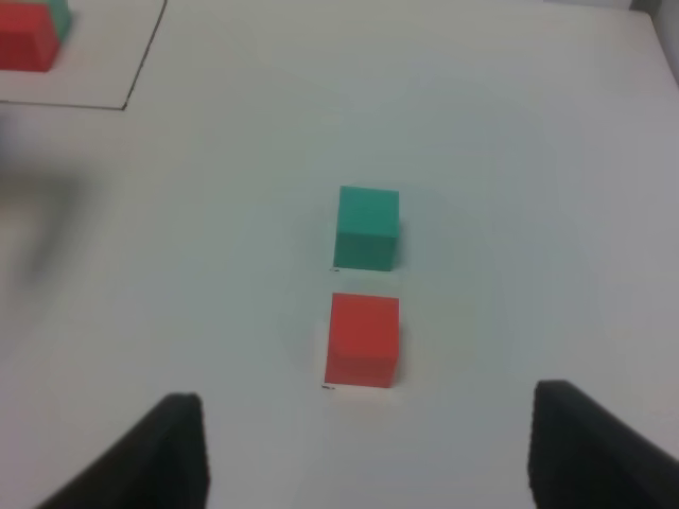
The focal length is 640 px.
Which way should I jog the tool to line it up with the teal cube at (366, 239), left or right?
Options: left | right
right
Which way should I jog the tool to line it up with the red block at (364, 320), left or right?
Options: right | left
right
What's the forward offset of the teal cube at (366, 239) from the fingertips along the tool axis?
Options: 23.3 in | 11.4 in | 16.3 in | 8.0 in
11.4 in
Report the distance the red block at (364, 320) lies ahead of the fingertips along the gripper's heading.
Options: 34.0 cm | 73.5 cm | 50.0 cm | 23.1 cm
23.1 cm
